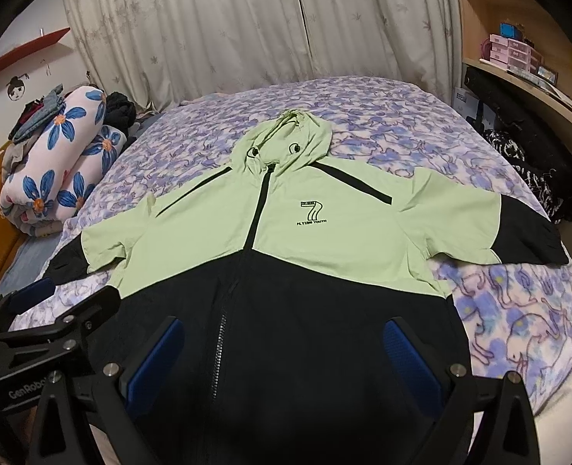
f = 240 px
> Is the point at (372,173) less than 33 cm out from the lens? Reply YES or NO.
NO
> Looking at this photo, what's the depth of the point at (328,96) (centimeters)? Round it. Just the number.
84
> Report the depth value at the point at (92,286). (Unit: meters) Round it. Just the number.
0.37
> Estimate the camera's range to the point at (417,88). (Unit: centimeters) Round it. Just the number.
87
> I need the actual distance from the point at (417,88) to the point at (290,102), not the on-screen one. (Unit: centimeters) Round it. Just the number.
65
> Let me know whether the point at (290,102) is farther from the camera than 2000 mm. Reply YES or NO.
NO
